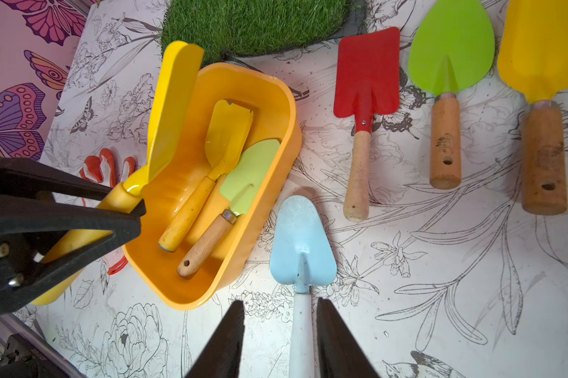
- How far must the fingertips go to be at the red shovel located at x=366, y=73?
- 24.6 cm
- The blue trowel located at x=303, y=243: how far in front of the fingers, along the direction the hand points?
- 12.5 cm
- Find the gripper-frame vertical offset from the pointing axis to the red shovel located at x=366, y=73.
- 8.8 cm up
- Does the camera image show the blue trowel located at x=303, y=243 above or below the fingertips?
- above
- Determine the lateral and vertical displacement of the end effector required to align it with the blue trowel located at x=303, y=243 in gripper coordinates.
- 2.4 cm to the right, 6.8 cm down
